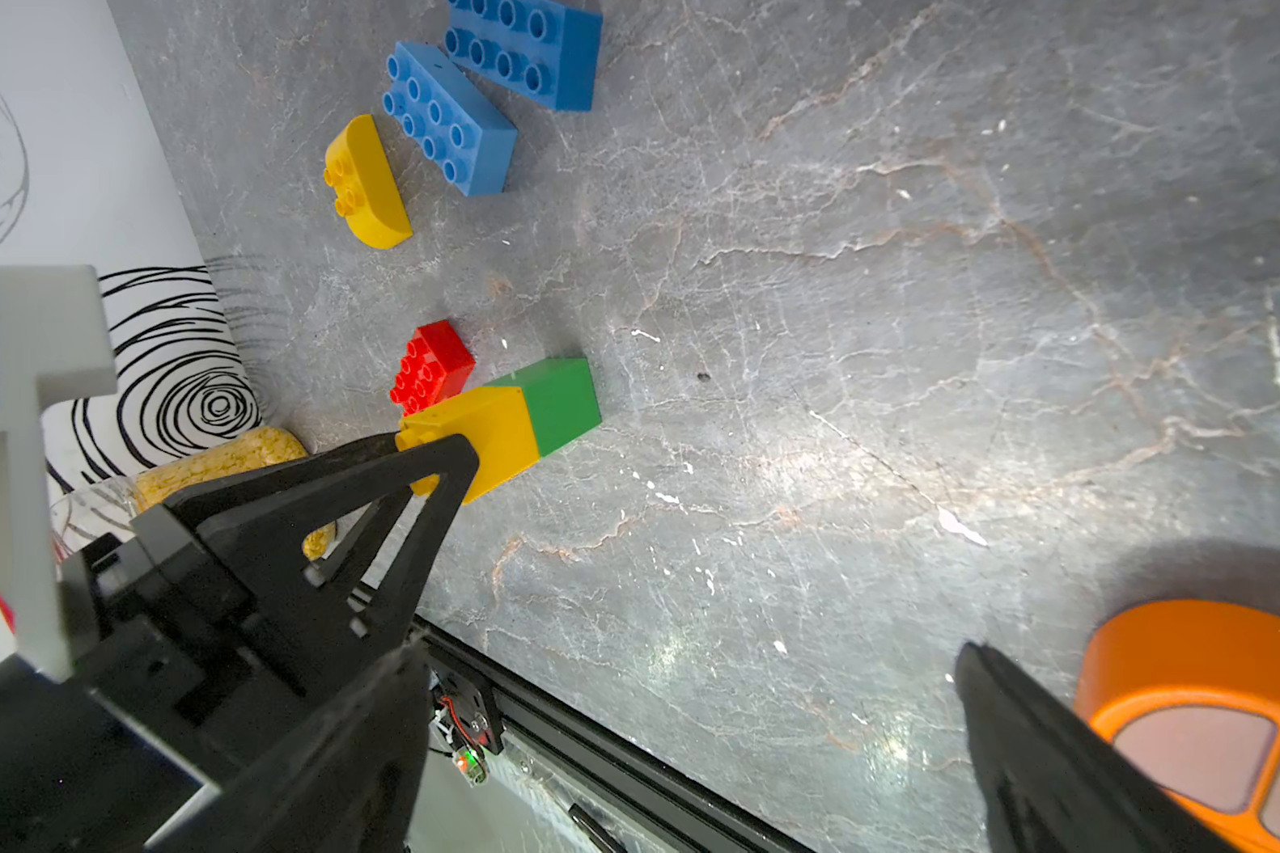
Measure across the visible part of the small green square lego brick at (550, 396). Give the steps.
Actual size ≈ 3.6 cm
Edge pixels: (532, 365), (575, 438)
Size in pixels = √((575 - 532)² + (438 - 365)²) = 85 px
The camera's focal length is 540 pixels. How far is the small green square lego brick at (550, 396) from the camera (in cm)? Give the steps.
Depth = focal length · actual size / size in pixels = 540 · 3.6 / 85 = 22.9 cm
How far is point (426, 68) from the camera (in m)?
0.236
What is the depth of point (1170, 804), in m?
0.062
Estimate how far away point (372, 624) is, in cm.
17.0
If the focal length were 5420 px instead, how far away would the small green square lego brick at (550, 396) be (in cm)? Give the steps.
Depth = focal length · actual size / size in pixels = 5420 · 3.6 / 85 = 229.6 cm
